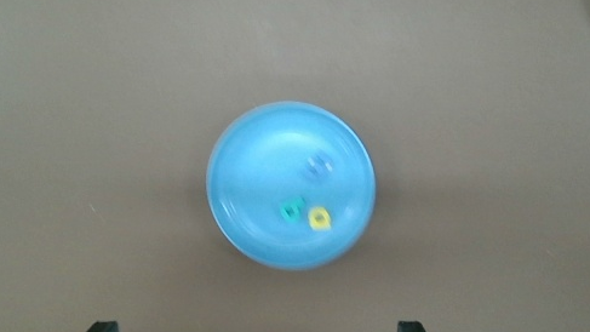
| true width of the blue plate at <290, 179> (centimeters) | 19.4 |
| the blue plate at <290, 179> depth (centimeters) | 57.1 |
